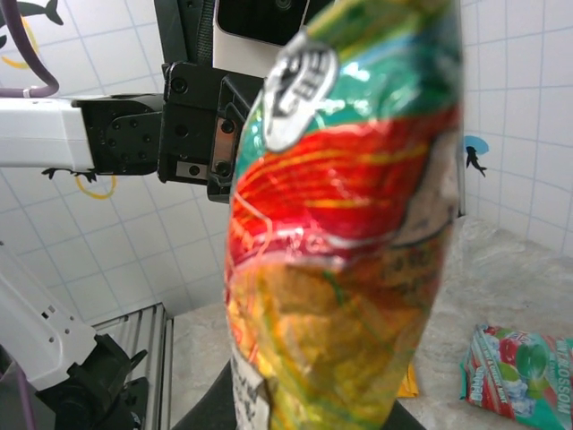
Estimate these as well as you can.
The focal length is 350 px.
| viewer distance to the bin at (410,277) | no bin in view |
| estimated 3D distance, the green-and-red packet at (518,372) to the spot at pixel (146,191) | 680 millimetres |
